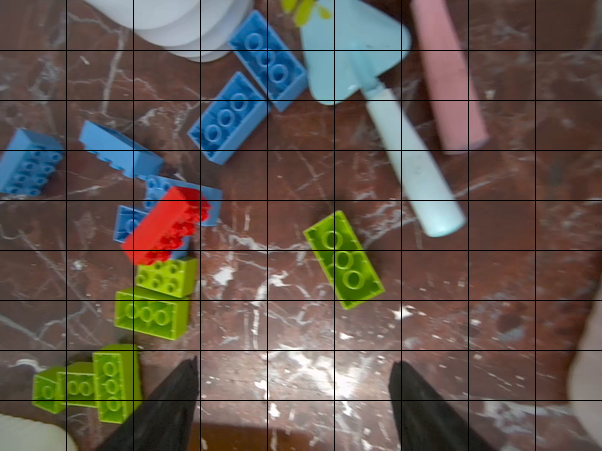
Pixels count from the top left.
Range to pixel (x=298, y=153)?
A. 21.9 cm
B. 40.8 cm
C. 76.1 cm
A
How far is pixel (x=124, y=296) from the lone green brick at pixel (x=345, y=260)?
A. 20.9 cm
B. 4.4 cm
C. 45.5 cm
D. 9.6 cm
A
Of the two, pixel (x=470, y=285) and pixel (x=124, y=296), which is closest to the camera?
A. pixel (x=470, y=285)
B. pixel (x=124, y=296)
A
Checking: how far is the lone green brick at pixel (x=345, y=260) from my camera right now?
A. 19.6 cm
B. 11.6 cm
A
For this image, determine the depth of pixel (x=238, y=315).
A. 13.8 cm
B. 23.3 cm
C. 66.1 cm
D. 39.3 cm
B
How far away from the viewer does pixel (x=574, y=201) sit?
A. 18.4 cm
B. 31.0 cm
A
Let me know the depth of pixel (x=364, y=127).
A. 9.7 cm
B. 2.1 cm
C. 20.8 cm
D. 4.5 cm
C
